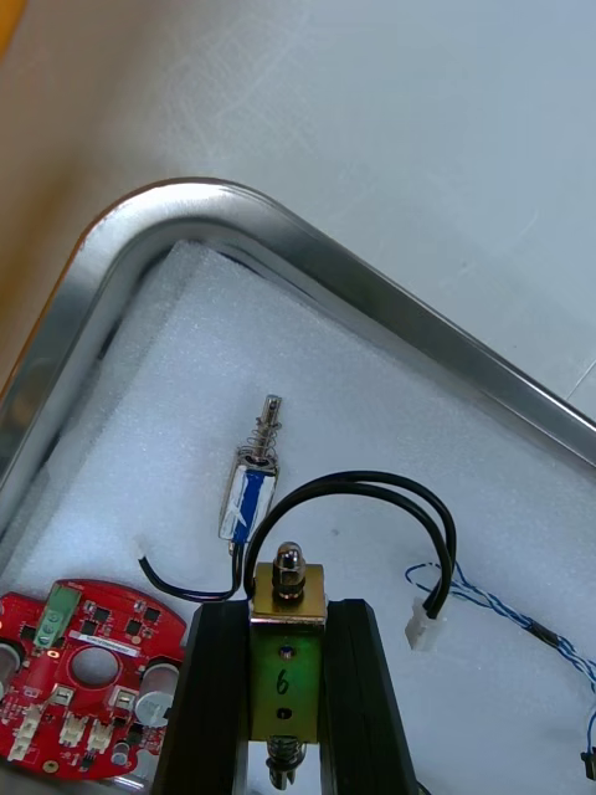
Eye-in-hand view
the green terminal block located at (61, 605) size along longest axis	22 mm
the round red circuit board z-depth	191 mm
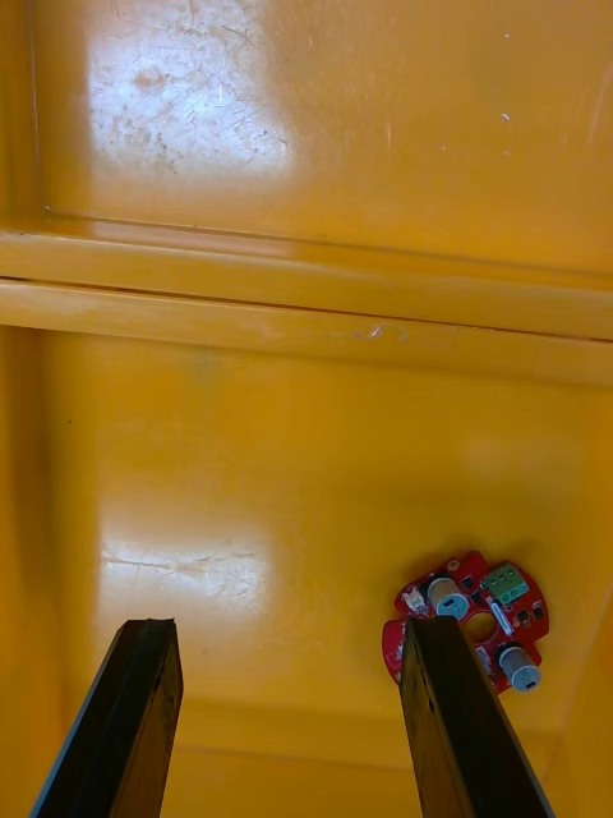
the red circuit board z-depth	262 mm
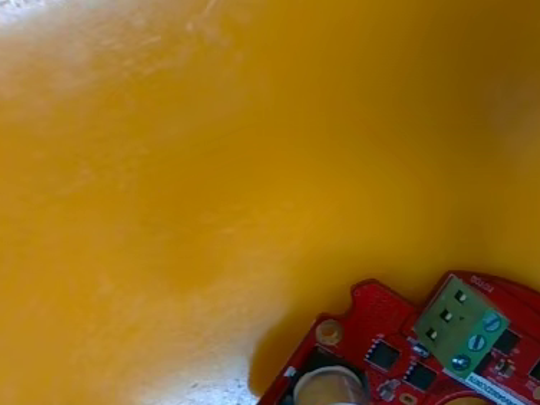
the green terminal block z-depth	112 mm
